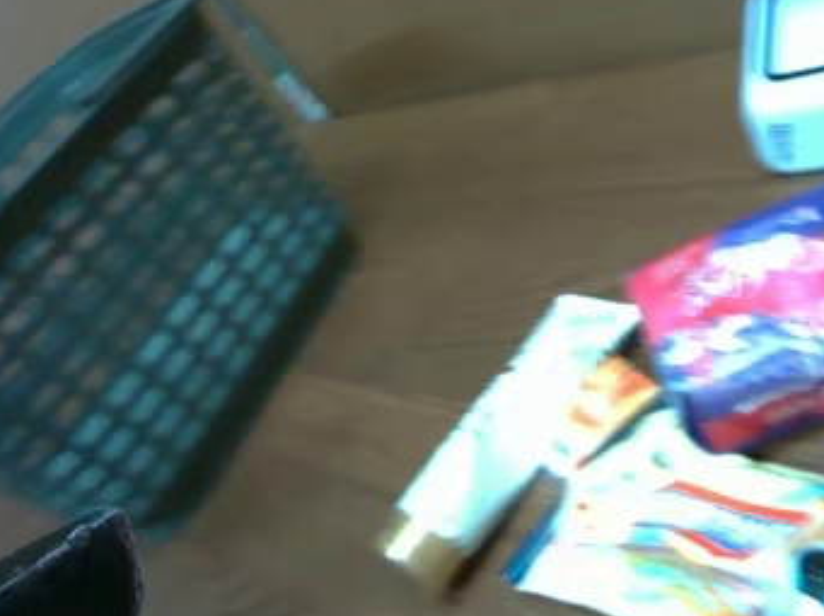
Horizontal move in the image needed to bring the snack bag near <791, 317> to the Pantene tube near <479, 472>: left.
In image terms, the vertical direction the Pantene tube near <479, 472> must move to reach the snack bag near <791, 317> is up.
